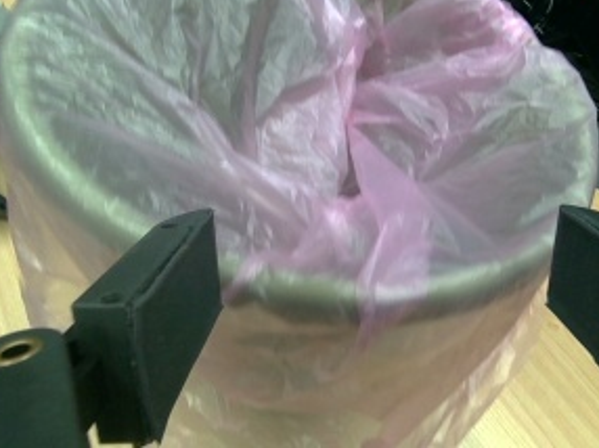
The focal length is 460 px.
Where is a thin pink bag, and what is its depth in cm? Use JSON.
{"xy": [321, 124], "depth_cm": 19.7}
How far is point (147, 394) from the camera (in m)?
0.065
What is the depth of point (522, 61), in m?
0.203
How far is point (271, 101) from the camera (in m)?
0.191
